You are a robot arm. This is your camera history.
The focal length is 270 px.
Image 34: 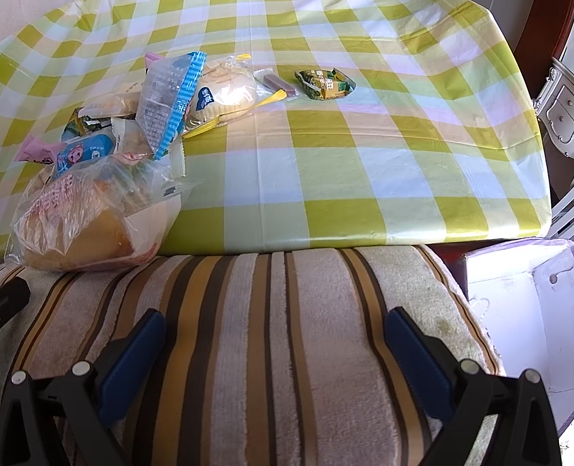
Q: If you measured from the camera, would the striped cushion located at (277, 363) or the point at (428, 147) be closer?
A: The striped cushion located at (277, 363)
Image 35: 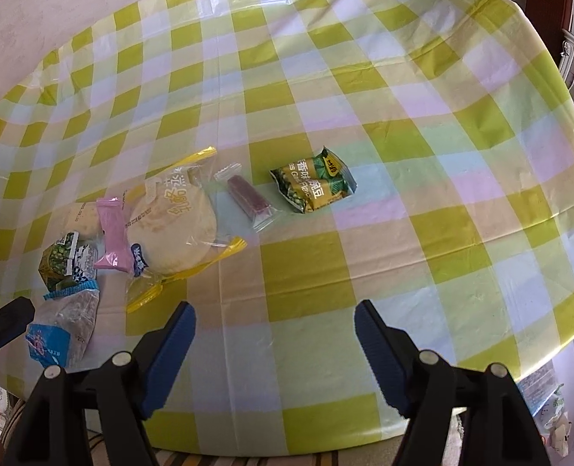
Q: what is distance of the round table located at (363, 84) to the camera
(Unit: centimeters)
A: Roughly 26.6 cm
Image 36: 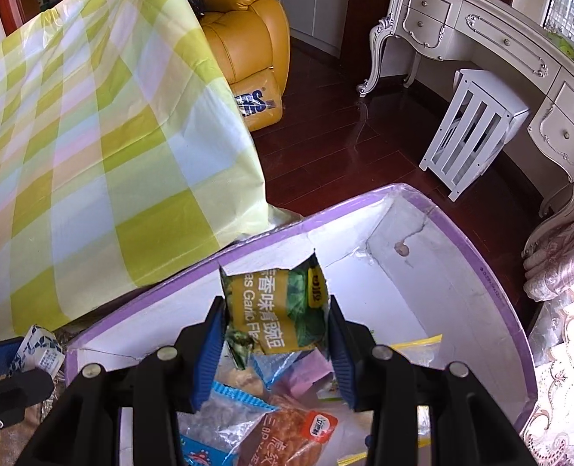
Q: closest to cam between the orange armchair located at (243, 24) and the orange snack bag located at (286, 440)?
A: The orange snack bag
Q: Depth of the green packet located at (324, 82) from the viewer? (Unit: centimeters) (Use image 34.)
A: Roughly 23.9 cm
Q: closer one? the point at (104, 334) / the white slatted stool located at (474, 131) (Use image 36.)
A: The point at (104, 334)
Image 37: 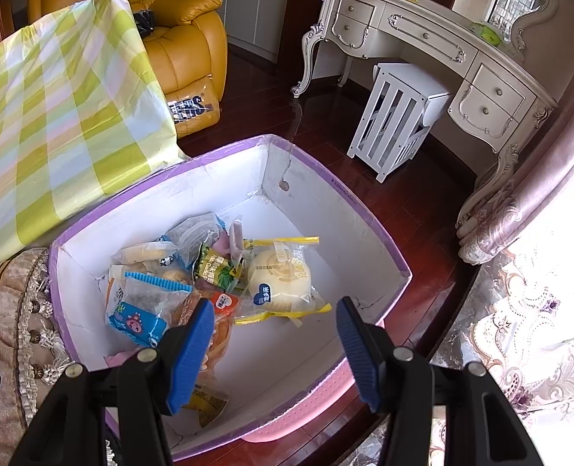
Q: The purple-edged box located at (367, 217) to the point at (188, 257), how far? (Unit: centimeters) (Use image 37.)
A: Roughly 20.6 cm
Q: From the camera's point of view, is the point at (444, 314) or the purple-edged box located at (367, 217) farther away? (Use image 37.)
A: The point at (444, 314)
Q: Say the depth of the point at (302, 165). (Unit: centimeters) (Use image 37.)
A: Roughly 31.8 cm
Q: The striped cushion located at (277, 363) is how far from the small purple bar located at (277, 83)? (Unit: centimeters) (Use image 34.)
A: Roughly 25.9 cm
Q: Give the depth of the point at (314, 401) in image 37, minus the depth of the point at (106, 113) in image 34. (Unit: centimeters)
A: 9.3 cm
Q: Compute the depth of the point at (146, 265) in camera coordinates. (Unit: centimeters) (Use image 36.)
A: Roughly 13.7 cm
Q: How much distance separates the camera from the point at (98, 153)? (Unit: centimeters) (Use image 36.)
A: Roughly 17.6 cm
